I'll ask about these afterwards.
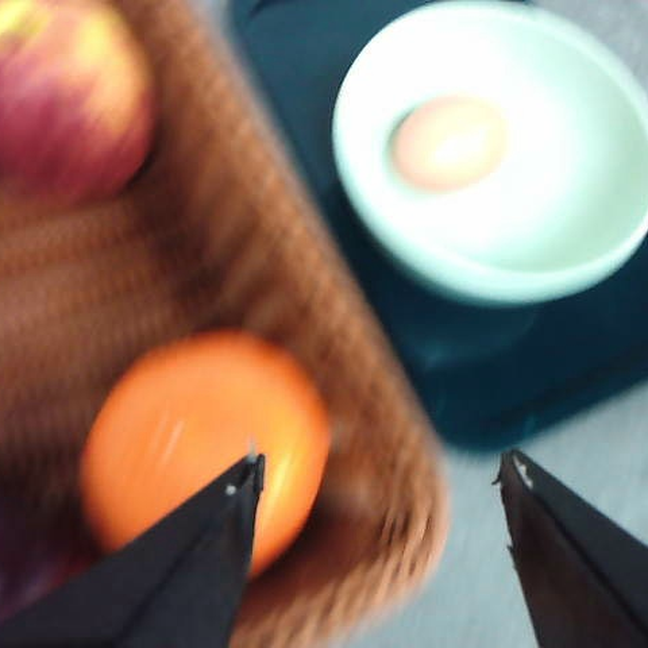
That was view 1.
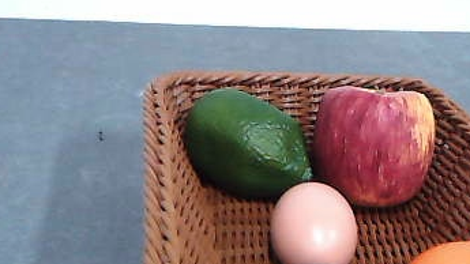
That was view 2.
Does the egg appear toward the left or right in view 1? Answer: right
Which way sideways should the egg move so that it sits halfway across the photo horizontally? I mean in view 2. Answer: left
